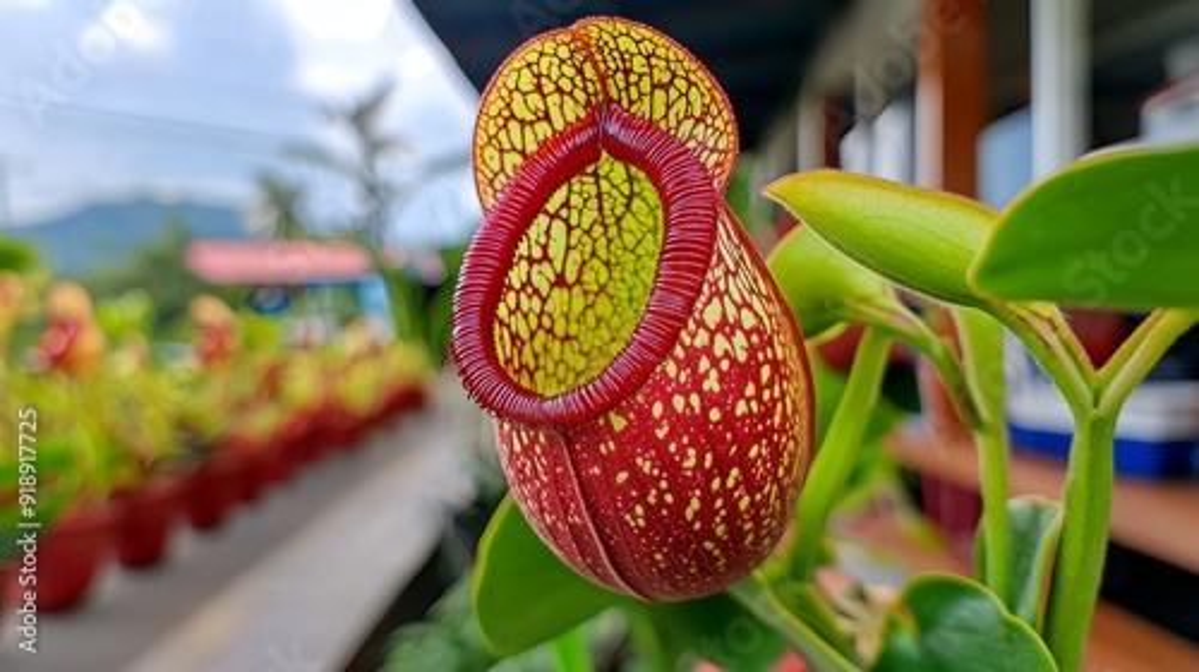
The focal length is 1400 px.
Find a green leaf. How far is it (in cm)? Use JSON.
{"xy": [893, 229], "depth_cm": 28.7}
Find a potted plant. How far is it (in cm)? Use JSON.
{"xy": [140, 433], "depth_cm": 179.7}
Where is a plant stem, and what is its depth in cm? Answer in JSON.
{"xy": [989, 440], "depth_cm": 36.3}
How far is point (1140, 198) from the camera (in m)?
0.256
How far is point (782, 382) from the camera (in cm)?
32.4
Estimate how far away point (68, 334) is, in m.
1.651
